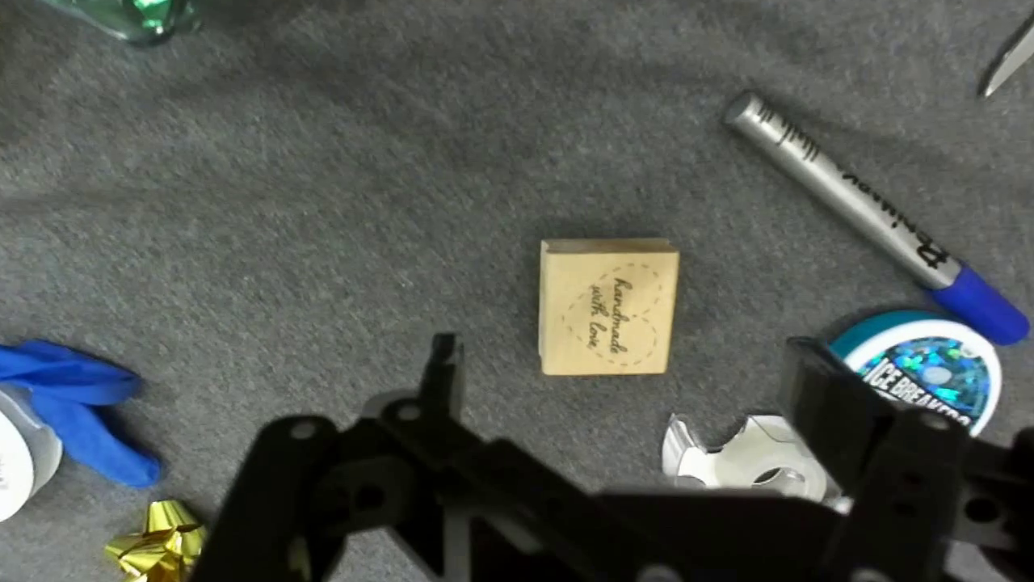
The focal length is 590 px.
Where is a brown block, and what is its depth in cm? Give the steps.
Location: (611, 316)
Endpoints: (539, 307), (674, 307)
Size in pixels = 674 - 539 = 135 px
Real size ≈ 5.2 cm
Distance from the camera = focal length * real size / size in pixels = 590 * 5.2 / 135 = 22.7 cm
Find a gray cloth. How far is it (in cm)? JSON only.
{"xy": [347, 218], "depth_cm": 23.7}
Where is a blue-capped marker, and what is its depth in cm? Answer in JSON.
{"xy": [879, 217], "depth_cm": 23.0}
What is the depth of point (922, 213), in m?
0.244
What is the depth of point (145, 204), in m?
0.231
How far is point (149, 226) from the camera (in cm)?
23.4
